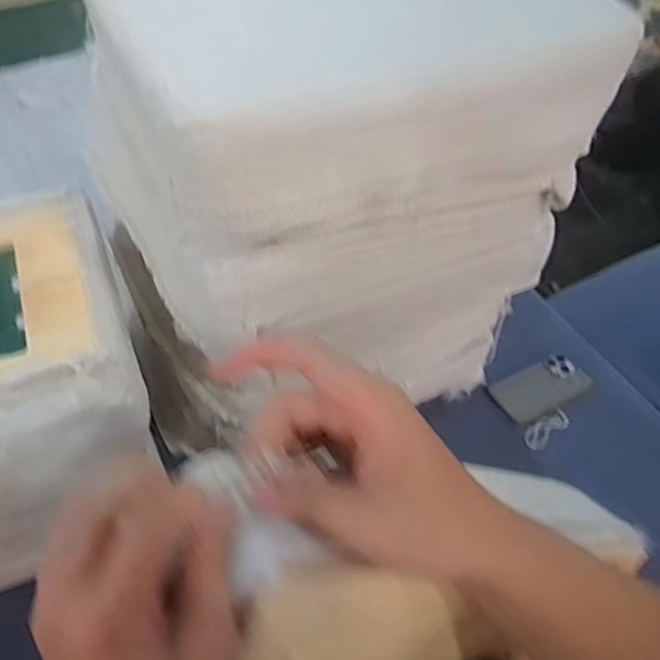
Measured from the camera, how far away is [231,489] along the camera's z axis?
12.45 inches

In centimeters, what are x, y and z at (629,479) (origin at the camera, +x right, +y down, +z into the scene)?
(43.4, 21.8, 101.4)

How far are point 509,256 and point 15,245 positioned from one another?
2.073 feet

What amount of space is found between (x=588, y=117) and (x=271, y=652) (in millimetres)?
582

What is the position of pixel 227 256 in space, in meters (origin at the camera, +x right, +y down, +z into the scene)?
(-0.097, -0.069, 0.593)

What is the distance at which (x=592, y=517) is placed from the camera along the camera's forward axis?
22.49 inches

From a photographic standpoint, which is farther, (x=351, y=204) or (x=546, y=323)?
(x=546, y=323)

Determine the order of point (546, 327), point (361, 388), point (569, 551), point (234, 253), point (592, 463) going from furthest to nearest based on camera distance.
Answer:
point (546, 327)
point (592, 463)
point (234, 253)
point (569, 551)
point (361, 388)

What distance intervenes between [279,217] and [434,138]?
0.154 m

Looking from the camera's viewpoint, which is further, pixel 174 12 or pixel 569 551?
pixel 174 12

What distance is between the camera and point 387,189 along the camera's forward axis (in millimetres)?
594

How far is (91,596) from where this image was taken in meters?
0.263

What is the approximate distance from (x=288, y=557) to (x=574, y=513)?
327 millimetres

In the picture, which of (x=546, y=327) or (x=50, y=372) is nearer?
(x=50, y=372)

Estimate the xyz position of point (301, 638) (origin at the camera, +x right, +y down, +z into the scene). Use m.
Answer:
(-0.016, 0.157, 0.335)

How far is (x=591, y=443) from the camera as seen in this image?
1055 mm

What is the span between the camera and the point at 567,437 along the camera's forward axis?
3.499ft

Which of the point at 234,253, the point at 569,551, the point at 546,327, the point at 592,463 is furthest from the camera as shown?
the point at 546,327

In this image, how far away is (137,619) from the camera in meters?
0.262

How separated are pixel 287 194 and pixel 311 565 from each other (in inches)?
12.45

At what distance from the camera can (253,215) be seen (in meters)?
0.532

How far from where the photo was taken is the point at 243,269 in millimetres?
604

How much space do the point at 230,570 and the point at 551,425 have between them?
34.27 inches
